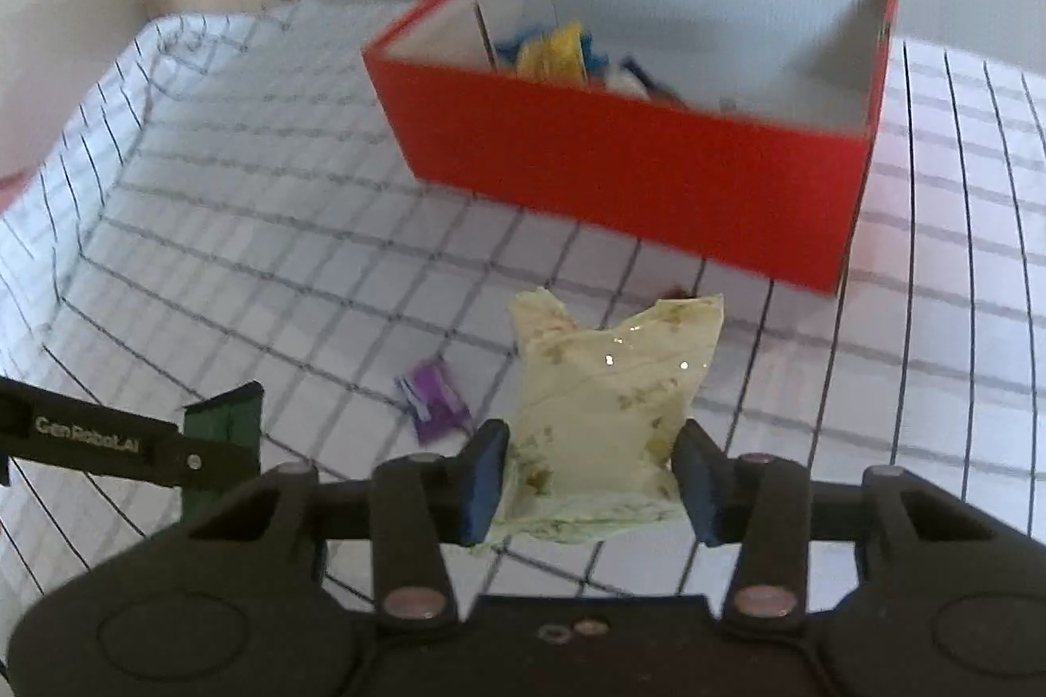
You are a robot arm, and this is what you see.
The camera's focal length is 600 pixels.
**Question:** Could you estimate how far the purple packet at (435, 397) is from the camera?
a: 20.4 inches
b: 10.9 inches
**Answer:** b

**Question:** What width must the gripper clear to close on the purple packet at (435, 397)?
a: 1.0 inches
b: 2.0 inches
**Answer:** a

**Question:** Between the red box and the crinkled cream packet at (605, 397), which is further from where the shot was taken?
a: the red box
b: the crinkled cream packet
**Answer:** a

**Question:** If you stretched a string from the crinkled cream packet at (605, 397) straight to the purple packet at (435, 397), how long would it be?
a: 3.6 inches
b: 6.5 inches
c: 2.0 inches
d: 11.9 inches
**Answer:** b

